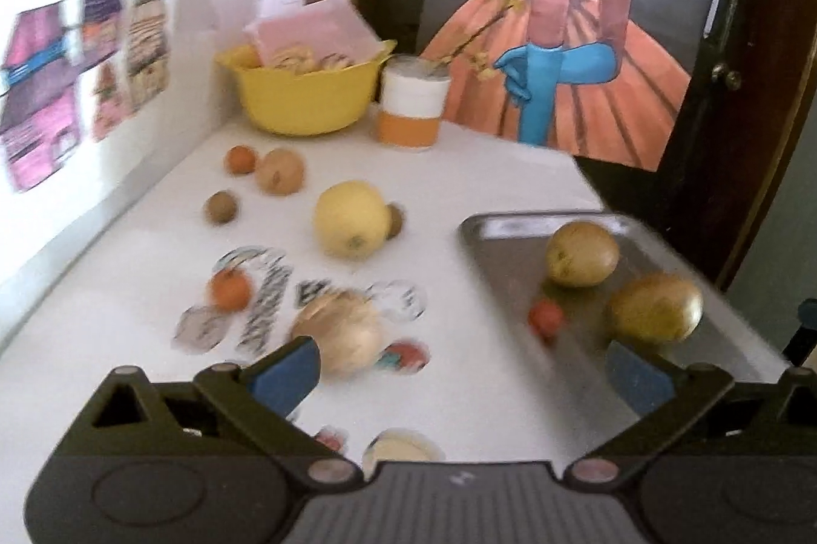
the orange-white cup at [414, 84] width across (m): 0.077
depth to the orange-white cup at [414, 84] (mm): 491
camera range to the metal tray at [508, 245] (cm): 39.2
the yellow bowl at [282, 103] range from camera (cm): 45.0
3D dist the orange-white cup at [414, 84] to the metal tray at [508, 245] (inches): 8.9
